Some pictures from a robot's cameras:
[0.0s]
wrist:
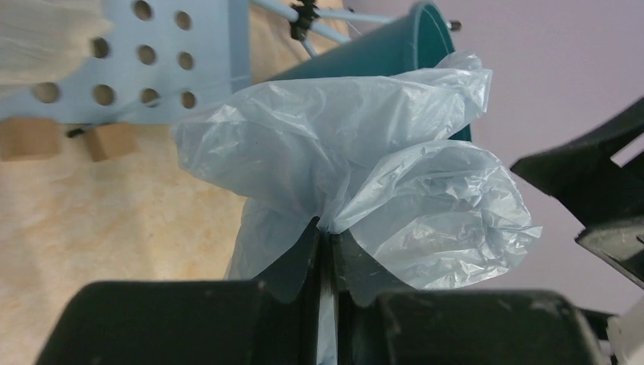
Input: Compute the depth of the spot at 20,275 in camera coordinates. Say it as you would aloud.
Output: two hundred sixty millimetres
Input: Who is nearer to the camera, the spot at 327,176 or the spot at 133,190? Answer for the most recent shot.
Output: the spot at 327,176
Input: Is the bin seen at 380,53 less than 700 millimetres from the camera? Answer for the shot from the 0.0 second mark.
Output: yes
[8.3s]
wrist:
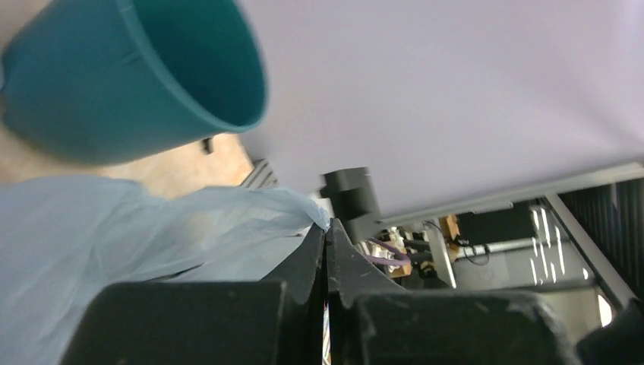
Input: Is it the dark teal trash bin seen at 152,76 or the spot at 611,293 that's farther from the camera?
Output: the spot at 611,293
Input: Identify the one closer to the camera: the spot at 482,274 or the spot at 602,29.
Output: the spot at 602,29
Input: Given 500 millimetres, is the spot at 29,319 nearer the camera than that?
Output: yes
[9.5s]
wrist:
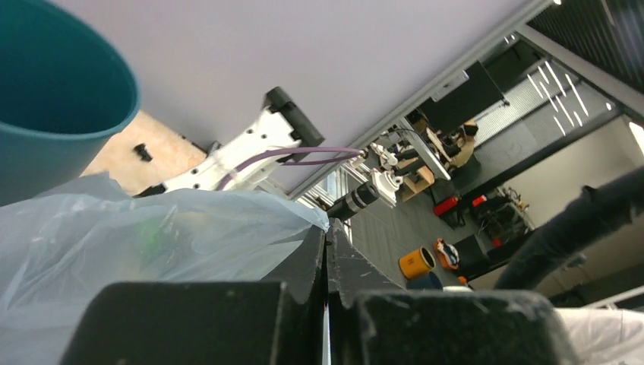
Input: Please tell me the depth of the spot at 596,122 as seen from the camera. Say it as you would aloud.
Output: four thousand fifty-six millimetres
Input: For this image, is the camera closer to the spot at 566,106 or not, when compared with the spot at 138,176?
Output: no
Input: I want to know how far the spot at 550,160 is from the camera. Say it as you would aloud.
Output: four thousand four hundred thirty-one millimetres
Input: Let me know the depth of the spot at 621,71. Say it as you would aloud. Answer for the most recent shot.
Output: three thousand five hundred eighty-nine millimetres
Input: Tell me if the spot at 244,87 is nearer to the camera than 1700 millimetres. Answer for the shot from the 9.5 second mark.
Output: yes
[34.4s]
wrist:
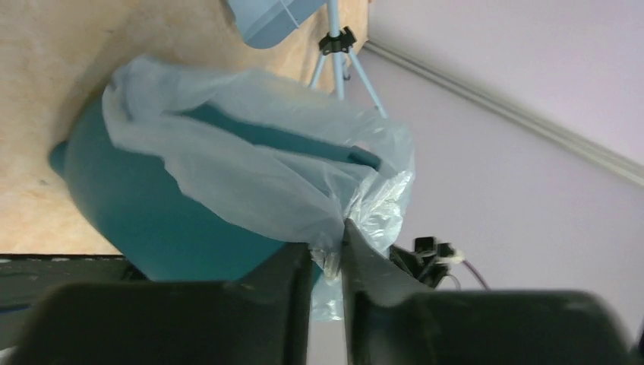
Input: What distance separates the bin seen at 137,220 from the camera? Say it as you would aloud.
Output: two hundred fifty-three millimetres
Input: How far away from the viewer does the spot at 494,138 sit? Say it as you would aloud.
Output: eight hundred eighty-nine millimetres
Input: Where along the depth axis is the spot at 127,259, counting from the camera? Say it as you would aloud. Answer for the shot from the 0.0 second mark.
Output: three hundred twenty-eight millimetres
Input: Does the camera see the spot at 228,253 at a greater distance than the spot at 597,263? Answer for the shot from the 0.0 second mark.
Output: no
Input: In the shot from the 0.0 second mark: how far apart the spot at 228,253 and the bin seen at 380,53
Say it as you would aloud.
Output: three hundred seven millimetres
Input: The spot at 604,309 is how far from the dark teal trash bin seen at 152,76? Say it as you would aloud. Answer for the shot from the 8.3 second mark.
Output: five thousand four hundred seventy-two millimetres
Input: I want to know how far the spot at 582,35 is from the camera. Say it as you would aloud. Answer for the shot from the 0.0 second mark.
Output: six hundred twenty millimetres
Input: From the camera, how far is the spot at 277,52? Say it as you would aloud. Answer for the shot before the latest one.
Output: eight hundred millimetres
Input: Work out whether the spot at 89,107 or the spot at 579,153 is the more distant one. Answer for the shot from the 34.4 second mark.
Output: the spot at 579,153
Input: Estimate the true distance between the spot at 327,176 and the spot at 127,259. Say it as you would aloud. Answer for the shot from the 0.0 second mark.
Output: two hundred ninety-six millimetres
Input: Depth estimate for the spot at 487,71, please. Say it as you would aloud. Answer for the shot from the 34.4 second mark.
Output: eight hundred twenty-four millimetres
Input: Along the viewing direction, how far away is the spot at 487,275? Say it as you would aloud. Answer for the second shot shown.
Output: four thousand five hundred eighty-one millimetres
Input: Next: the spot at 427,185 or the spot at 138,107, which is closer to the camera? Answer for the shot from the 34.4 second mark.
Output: the spot at 138,107
